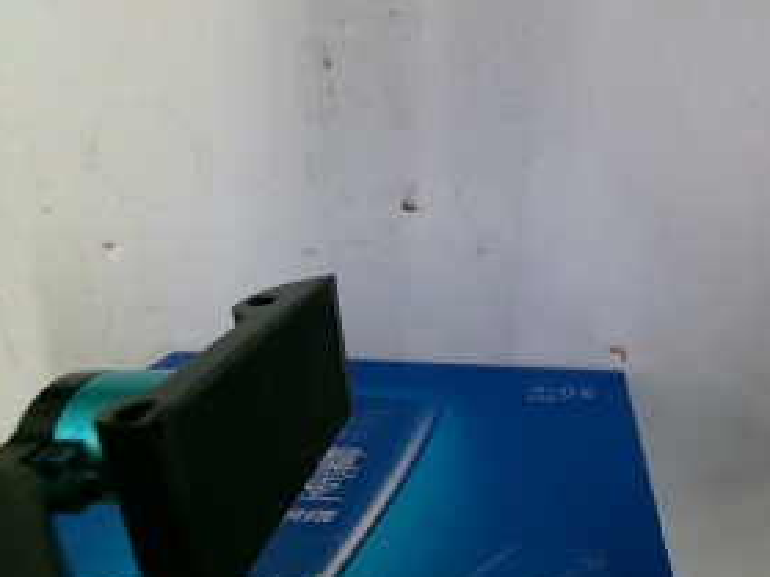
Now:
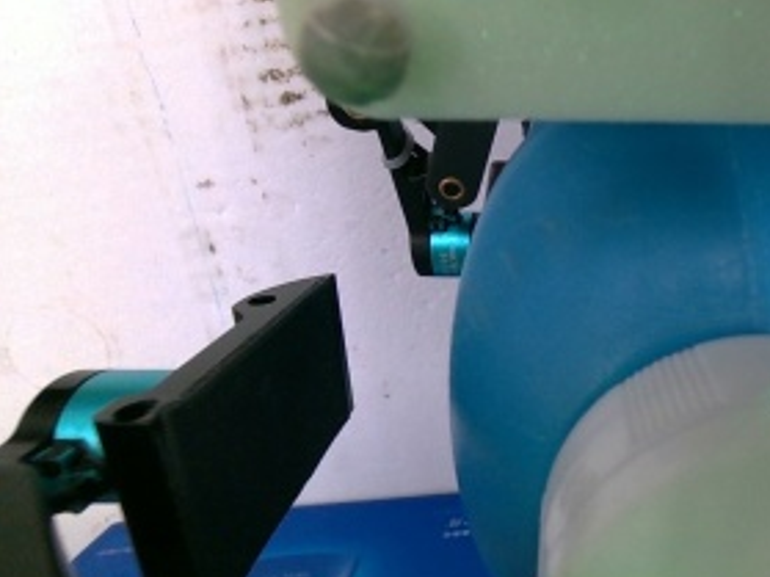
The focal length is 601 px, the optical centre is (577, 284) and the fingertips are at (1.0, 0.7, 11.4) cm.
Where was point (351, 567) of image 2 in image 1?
[437, 411]
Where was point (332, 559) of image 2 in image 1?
[416, 403]
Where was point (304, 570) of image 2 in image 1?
[387, 409]
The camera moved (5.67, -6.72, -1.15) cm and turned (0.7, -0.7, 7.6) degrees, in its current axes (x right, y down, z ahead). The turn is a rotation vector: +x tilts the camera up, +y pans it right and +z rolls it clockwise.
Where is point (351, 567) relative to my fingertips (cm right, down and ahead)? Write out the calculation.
In image 1: (437, 411)
Lens distortion: small
Without the rotation = (437, 411) rotated by (-0.7, 0.7, -7.6) degrees = (463, 435)
Shift in y = 435 - 567 = -132 px
Pixels from centre = 435 - 284 = 151 px
Depth = (focal length × move down - pixels from centre × move ahead) / shift = (601 × (-6.72) - 151 × (-1.15)) / (-132) = (-4038.72 - (-173.65)) / (-132) = -3865.07 / (-132) = 29.3 cm
Right of the camera = (x - centre x) × depth / focal length = (351 - 577) × 29.3 / 601 = -11.0 cm
Down from the camera = (y - centre y) × depth / focal length = (567 - 284) × 29.3 / 601 = 13.8 cm
From the fingertips = (right, down, depth) - fingertips = (-11.0, 13.8, 29.3) - (1.0, 0.7, 11.4) = (-12.0, 13.1, 17.9) cm
Is that point where the fingertips would close? no
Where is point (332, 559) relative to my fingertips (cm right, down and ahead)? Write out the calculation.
In image 1: (416, 403)
Lens distortion: small
Without the rotation = (416, 403) rotated by (-0.7, 0.7, -7.6) degrees = (441, 430)
Shift in y = 430 - 559 = -129 px
Pixels from centre = 430 - 284 = 146 px
Depth = (focal length × move down - pixels from centre × move ahead) / shift = (601 × (-6.72) - 146 × (-1.15)) / (-129) = (-4038.72 - (-167.9)) / (-129) = -3870.82 / (-129) = 30.0 cm
Right of the camera = (x - centre x) × depth / focal length = (332 - 577) × 30.0 / 601 = -12.2 cm
Down from the camera = (y - centre y) × depth / focal length = (559 - 284) × 30.0 / 601 = 13.7 cm
From the fingertips = (right, down, depth) - fingertips = (-12.2, 13.7, 30.0) - (1.0, 0.7, 11.4) = (-13.2, 13.0, 18.6) cm
Is that point where the fingertips would close? no
